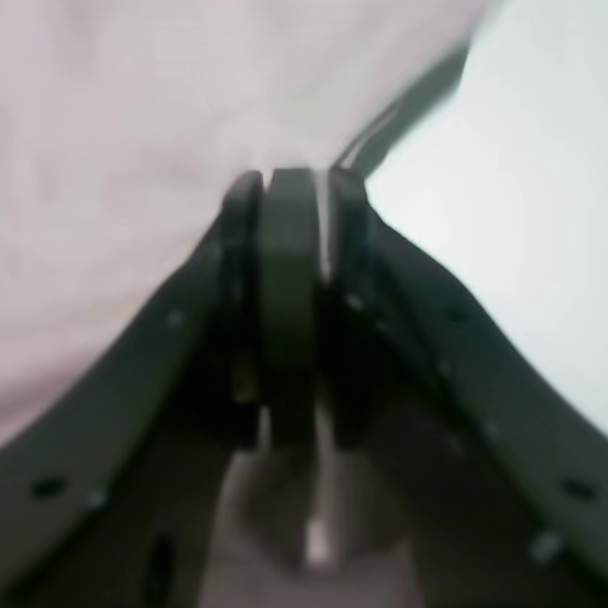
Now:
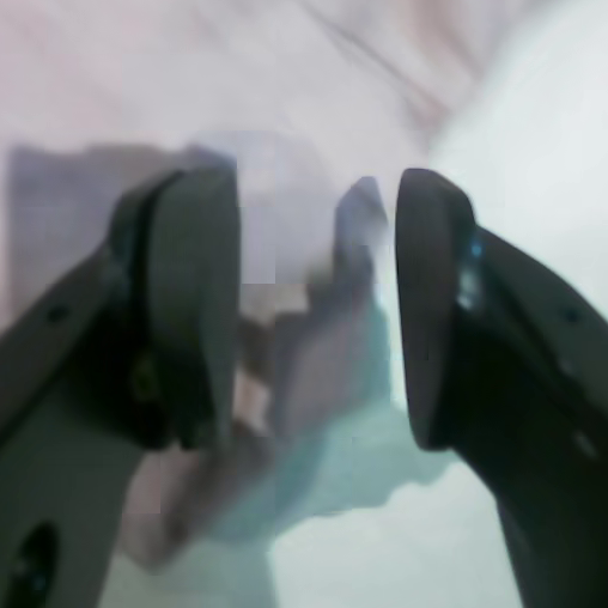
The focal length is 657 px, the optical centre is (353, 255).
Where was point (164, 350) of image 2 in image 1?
on the gripper
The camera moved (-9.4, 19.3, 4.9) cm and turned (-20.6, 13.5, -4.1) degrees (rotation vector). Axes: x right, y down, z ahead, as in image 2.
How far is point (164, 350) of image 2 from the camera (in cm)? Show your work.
Same point in image 1: it moves with the camera, so can't triangulate
Depth by eye ≈ 8.2 cm
